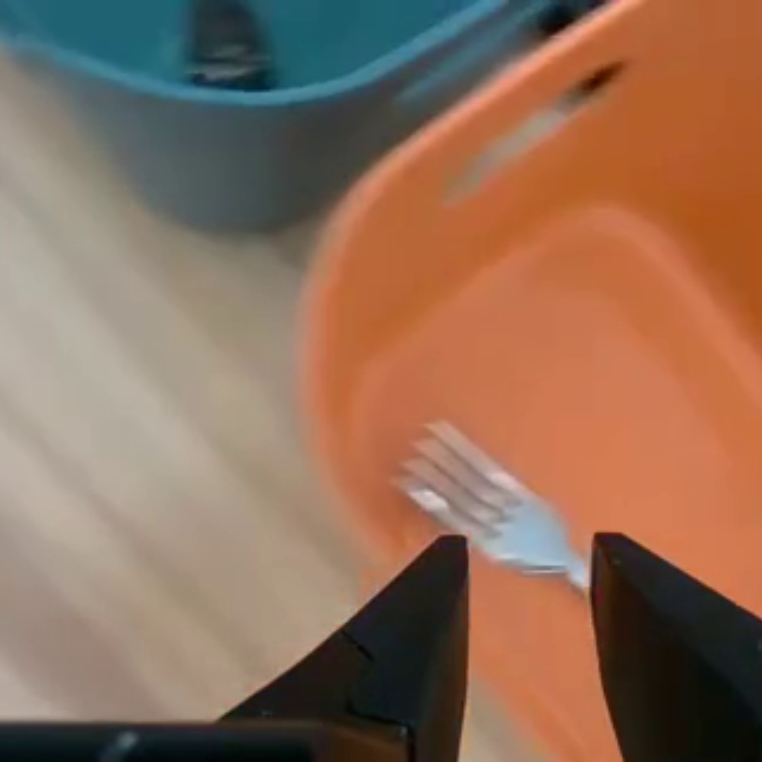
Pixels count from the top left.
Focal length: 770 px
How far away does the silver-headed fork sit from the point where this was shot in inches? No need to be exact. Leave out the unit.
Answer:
10
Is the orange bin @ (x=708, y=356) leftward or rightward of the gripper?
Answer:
right
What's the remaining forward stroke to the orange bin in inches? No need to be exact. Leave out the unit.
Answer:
7
